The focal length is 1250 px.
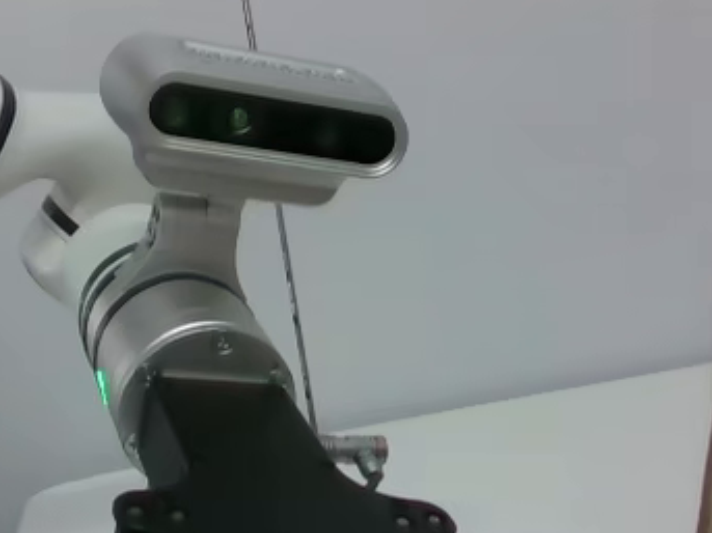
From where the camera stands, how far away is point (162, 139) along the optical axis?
0.37 meters

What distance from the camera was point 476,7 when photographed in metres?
0.81

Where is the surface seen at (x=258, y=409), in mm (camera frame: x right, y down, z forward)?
(-30, 44, 380)

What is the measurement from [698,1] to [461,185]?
0.19 meters

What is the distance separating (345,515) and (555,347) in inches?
21.33

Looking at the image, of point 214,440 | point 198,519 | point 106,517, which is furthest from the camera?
point 106,517

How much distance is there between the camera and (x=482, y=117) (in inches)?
32.48

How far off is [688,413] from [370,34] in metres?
0.30

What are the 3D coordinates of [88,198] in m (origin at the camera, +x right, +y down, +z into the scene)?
(-0.112, -0.029, 0.524)

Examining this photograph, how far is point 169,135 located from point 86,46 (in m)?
0.43

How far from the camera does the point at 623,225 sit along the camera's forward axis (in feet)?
2.79

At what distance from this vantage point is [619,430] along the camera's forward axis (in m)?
0.74

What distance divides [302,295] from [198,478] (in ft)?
1.62

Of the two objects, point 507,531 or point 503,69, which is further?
point 503,69

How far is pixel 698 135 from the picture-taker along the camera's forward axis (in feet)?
2.78

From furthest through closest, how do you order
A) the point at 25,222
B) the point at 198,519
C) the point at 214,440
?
the point at 25,222, the point at 214,440, the point at 198,519

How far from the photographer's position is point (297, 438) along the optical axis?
1.204ft

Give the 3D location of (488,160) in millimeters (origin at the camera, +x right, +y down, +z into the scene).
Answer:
(87, -69, 830)

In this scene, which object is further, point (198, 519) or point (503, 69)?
point (503, 69)

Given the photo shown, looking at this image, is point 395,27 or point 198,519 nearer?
point 198,519

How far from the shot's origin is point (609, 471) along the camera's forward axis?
673mm

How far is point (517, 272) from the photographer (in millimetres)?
845

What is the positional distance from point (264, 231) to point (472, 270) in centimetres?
14.1
